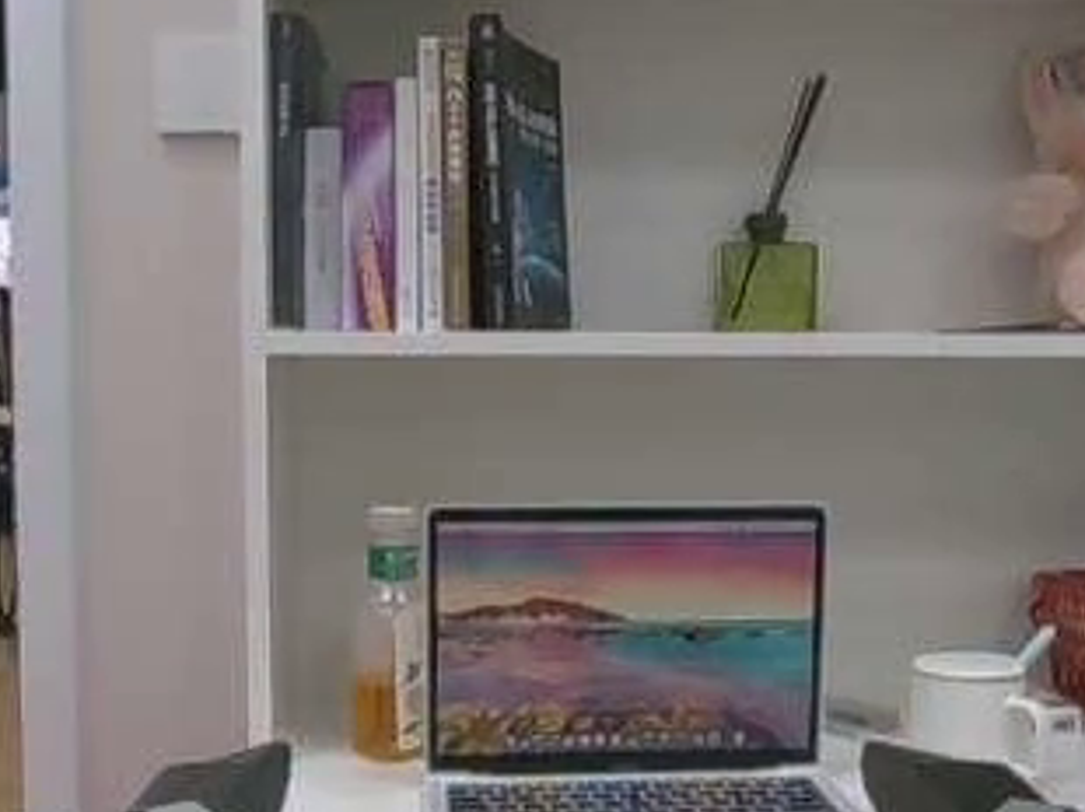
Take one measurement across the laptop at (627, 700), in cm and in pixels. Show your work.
Physical size ≈ 29.0 cm
Edges: (432, 700), (820, 700)
Apparent size = 820 − 432 = 388 px
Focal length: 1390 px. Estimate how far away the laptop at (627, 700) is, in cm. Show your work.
Distance = focal length × physical size / apparent size = 1390 × 29.0 / 388 = 103.9 cm
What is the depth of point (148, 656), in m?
1.313
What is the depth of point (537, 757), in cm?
103.3
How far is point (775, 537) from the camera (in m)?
1.026
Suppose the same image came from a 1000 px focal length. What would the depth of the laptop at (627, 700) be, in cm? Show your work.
Distance = focal length × physical size / apparent size = 1000 × 29.0 / 388 = 74.7 cm
